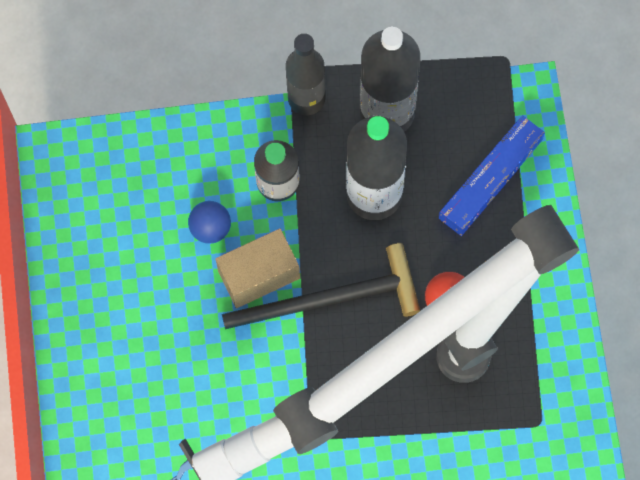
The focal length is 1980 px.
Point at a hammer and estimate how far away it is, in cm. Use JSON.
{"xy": [338, 295], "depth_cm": 304.1}
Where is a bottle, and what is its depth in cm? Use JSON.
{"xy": [390, 76], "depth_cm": 290.6}
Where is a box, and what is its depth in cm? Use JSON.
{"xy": [491, 175], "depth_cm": 308.1}
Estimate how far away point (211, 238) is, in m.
3.048
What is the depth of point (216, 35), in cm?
384.6
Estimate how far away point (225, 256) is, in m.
3.008
